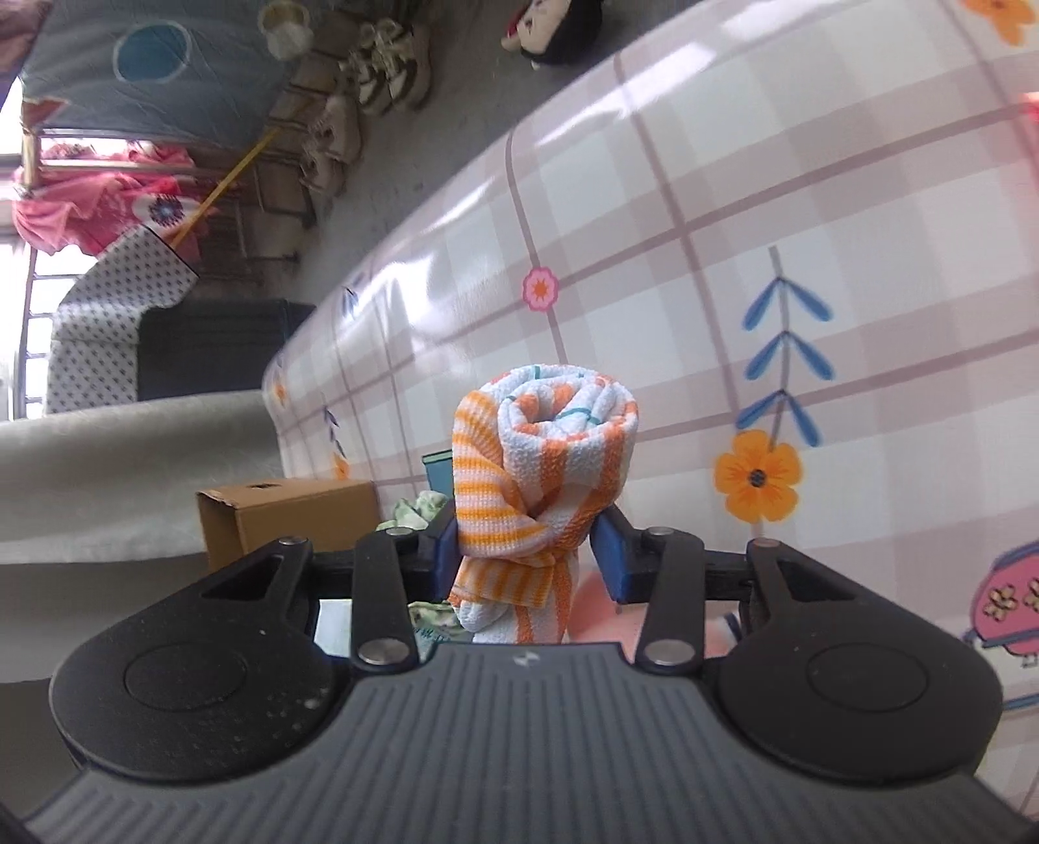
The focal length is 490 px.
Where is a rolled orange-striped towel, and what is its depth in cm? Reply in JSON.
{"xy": [543, 481], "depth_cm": 11.1}
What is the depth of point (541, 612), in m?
0.120
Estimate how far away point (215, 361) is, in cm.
107.9
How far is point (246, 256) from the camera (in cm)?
157.3
